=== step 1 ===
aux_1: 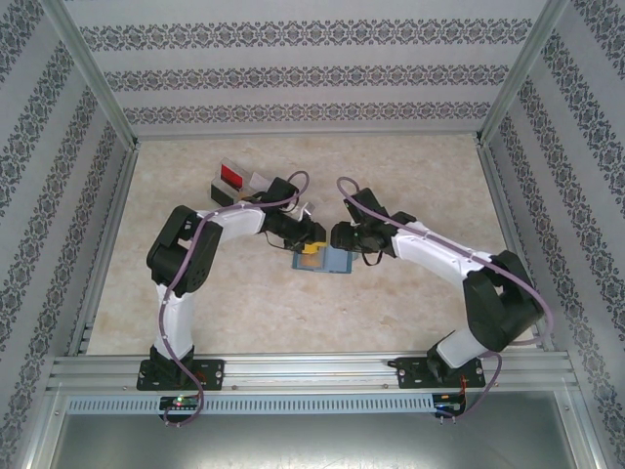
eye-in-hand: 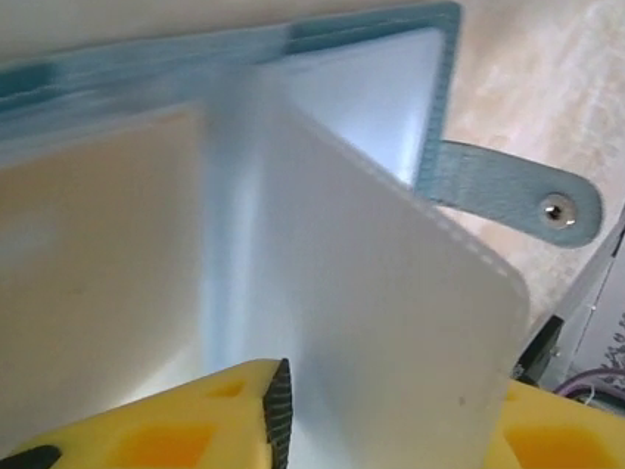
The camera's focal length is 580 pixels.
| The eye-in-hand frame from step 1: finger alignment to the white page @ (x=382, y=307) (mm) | 3 right / 27 up |
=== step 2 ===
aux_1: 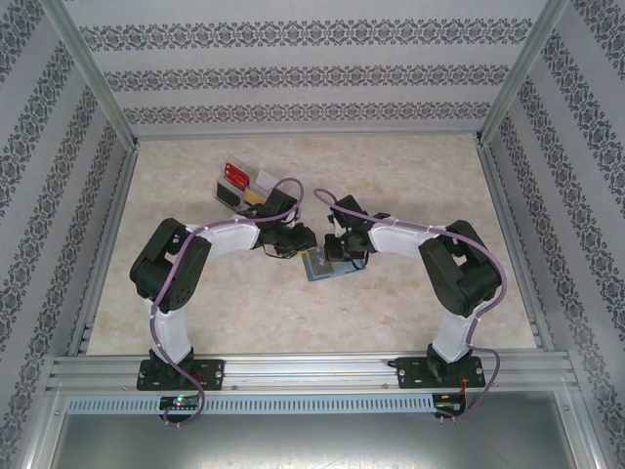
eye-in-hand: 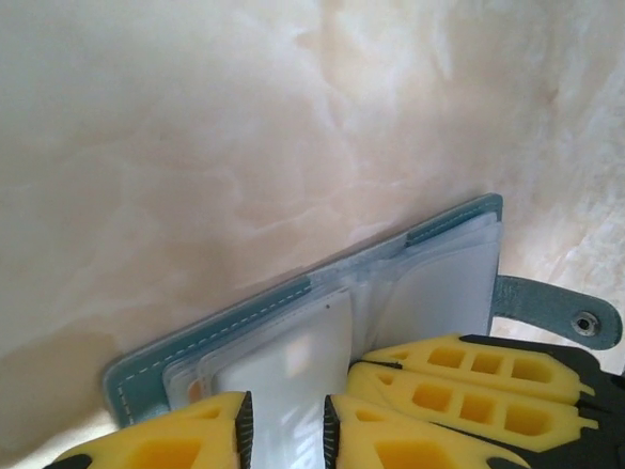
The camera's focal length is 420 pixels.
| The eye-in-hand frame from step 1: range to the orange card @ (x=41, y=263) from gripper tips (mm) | 52 |
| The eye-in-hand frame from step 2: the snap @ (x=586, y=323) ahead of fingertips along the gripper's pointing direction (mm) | 68 |
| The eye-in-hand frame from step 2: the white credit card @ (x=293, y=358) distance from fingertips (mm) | 23 |
